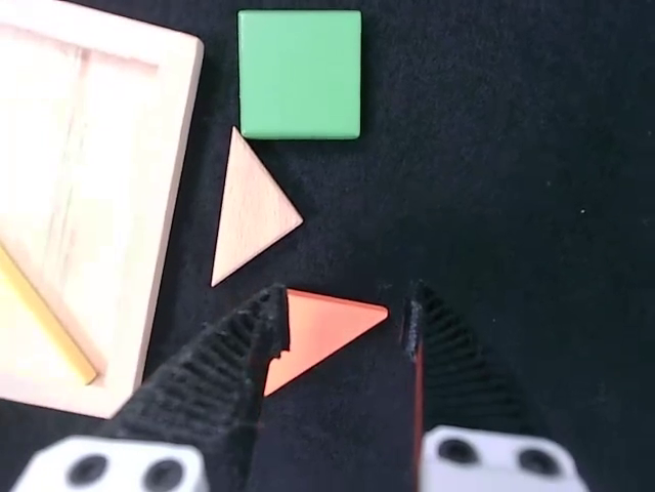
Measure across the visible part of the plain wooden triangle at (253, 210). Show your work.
Actual span ≈ 2.5 cm
Opposite edges: (221, 206), (301, 217)
Span in pixels = √((301 - 221)² + (217 - 206)²) = 81 px
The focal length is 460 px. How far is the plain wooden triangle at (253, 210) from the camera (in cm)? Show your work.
Distance = focal length · actual span / span in pixels = 460 · 2.5 / 81 = 14.2 cm
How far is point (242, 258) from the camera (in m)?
0.145
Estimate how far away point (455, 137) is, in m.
0.151
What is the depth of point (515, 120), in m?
0.151
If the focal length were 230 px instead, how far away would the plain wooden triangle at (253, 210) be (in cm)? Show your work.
Distance = focal length · actual span / span in pixels = 230 · 2.5 / 81 = 7.1 cm
